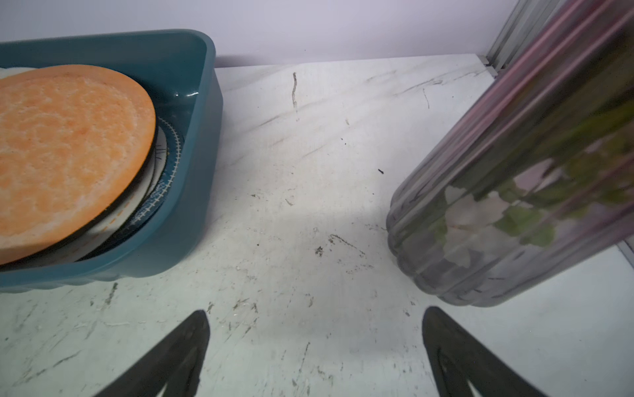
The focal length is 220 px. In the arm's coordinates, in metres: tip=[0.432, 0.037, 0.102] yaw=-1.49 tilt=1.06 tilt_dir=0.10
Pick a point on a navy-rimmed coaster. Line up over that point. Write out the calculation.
Navy-rimmed coaster: pixel (170, 162)
Where the gripper would land: (317, 337)
Offset right in the image ≈ -0.155 m
Offset up in the image ≈ 0.145 m
Image right, in the arm's axes = (cos(yaw), sin(yaw)) = (cos(-1.49), sin(-1.49)) = (0.081, -0.997)
Image up, in the arm's axes = (-sin(yaw), cos(yaw)) = (0.997, 0.081)
Move = offset right × image right + offset up × image up = -0.155 × (0.081, -0.997) + 0.145 × (0.997, 0.081) = (0.132, 0.166) m
Goal = tip + move = (0.432, 0.037) + (0.132, 0.166) = (0.564, 0.203) m
Length of the move = √(0.132² + 0.166²) = 0.212 m
Lined up before the move (within 0.02 m)? 0.212 ≥ 0.02, so no
